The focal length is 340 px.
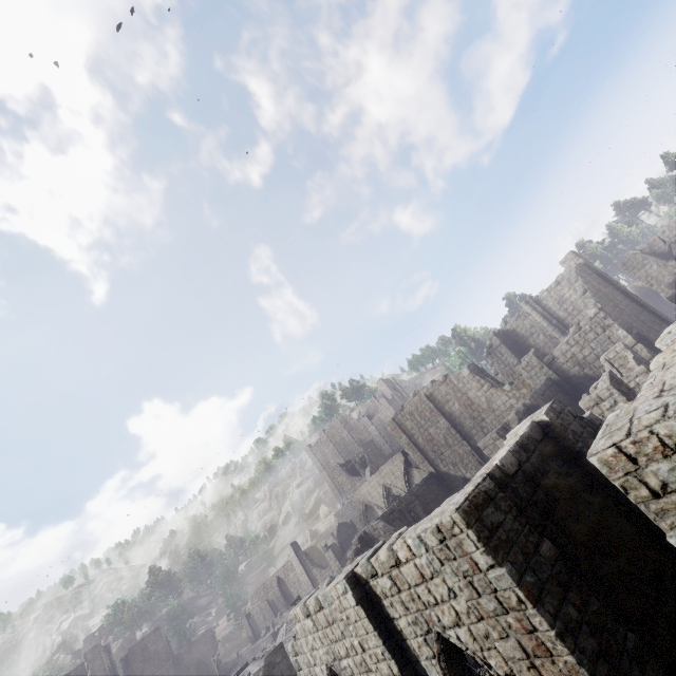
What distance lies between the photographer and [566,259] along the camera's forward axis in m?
28.5

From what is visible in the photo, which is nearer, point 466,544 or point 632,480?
point 632,480

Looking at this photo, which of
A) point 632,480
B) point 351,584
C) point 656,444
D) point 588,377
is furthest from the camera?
point 588,377

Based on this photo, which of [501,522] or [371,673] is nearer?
[501,522]

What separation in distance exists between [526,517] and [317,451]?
207 ft

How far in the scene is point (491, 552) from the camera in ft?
18.5

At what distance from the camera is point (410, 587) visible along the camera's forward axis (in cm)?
774

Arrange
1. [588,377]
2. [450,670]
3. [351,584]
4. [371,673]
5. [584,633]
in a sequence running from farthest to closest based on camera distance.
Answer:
[588,377] → [371,673] → [351,584] → [450,670] → [584,633]

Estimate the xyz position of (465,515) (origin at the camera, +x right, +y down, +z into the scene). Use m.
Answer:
(2.23, 3.12, 5.93)

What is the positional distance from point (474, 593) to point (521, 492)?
225 cm

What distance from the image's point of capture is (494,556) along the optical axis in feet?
18.4

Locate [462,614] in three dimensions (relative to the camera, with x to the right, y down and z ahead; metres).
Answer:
(2.50, 5.55, 6.80)

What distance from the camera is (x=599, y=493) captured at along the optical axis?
26.5ft

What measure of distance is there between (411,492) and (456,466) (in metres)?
4.73

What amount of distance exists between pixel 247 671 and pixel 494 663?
66.4 ft

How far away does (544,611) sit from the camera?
5277mm

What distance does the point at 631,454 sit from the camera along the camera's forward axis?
3893 mm

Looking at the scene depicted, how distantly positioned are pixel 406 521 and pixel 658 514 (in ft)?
86.3

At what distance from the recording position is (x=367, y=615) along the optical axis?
8.66 meters

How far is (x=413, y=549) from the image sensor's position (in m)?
7.40

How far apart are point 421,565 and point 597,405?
387 inches

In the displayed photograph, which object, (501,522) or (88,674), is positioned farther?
(88,674)

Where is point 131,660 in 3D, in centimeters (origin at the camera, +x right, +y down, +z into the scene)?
(-2806, 4386, 4594)
